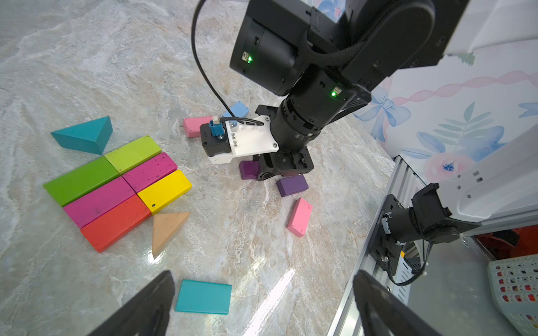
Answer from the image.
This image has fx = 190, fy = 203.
Question: Looking at the building block, how wide is it?
Answer: A grasp on the building block requires a jaw opening of about 2.9 cm.

Question: distance from the building block @ (116, 186) to the tan wedge @ (167, 230)?
Answer: A straight line from the building block to the tan wedge would be 8.1 cm long.

